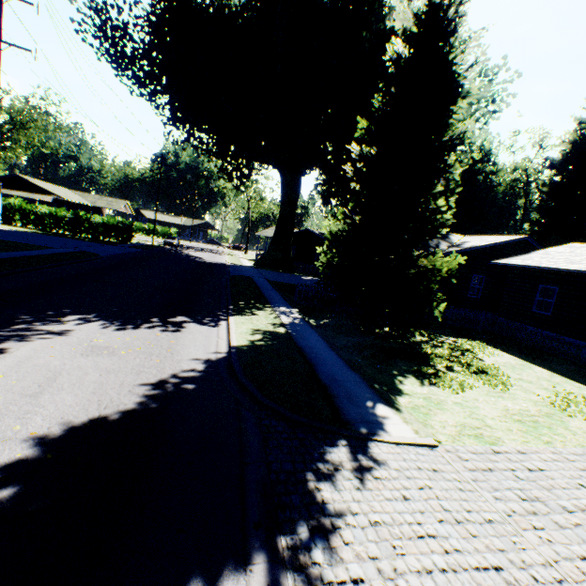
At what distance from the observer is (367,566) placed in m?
3.03

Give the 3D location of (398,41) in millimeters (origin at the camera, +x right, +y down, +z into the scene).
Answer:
(4318, -10291, 12313)

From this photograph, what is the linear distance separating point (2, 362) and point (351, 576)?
6.71 m

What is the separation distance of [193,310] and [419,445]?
918cm

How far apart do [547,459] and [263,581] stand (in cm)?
591

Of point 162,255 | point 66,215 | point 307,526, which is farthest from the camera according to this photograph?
point 66,215

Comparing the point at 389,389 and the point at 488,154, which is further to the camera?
the point at 488,154

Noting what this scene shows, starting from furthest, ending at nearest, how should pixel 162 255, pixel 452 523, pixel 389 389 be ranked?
1. pixel 162 255
2. pixel 389 389
3. pixel 452 523

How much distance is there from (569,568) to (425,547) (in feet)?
5.77

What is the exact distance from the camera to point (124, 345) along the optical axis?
24.2 feet

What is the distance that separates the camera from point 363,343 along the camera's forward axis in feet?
38.0

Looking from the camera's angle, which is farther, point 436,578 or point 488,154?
point 488,154

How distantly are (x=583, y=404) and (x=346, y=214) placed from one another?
10.1m

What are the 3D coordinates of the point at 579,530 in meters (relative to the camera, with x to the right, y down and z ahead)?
(3.88, 3.21, 4.11)

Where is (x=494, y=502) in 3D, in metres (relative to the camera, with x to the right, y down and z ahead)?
(2.87, 3.00, 4.32)

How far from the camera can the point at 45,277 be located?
12806 mm

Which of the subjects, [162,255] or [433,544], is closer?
[433,544]

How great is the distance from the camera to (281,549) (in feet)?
10.1

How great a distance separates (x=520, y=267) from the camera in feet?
61.3

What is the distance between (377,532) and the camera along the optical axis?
342cm

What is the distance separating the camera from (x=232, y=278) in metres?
22.5

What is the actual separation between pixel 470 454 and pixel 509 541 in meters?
1.80

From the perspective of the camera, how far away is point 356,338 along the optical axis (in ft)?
39.7
